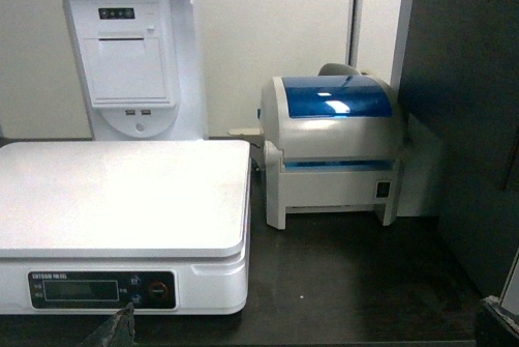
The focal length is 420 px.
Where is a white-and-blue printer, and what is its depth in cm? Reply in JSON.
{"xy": [335, 149], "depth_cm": 50.1}
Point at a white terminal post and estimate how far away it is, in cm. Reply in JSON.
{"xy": [132, 57], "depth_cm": 57.8}
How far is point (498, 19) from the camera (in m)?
0.287
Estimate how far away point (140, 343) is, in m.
0.380
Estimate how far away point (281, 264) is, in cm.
49.6
